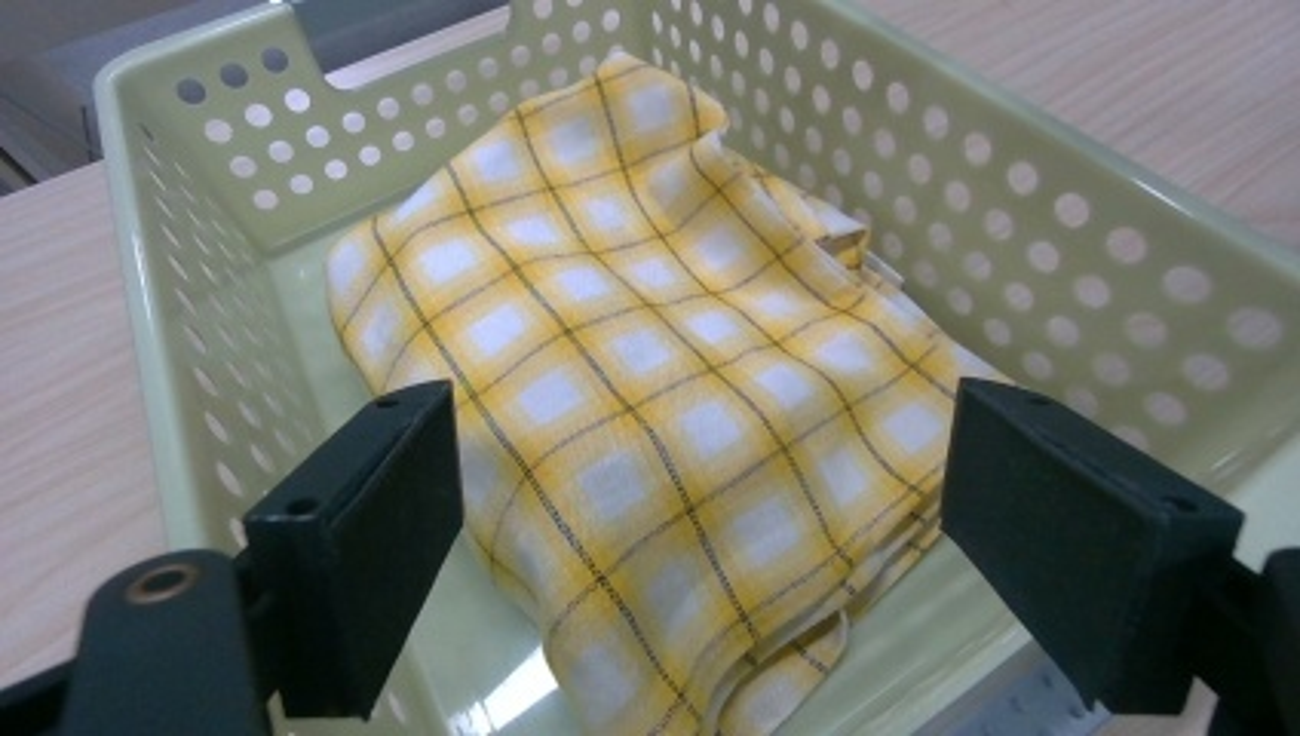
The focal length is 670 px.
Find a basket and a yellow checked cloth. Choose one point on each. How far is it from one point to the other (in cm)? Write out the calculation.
Basket: at (1117, 295), depth ~ 16.2 cm
Yellow checked cloth: at (706, 387), depth ~ 17.5 cm
Offset across the image ~ 10.2 cm
Depth offset = 17.5 - 16.2 = 1.3 cm
Distance = sqrt(offset across the image**2 + depth offset**2) = sqrt(10.2**2 + 1.3**2) = 10.3 cm
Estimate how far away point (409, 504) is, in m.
0.082
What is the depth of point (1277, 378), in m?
0.137
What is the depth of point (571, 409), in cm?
16.1
